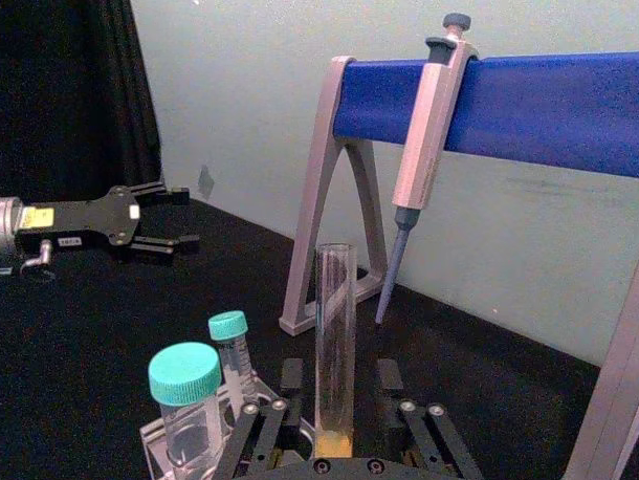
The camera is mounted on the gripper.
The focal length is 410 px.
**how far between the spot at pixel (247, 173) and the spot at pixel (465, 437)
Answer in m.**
0.568

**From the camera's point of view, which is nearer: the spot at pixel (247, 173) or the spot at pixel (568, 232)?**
spot at pixel (568, 232)

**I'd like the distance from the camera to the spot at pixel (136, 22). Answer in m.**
0.895

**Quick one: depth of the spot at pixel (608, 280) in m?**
0.364

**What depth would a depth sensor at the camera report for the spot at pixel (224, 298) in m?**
0.509

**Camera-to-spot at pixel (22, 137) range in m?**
0.855

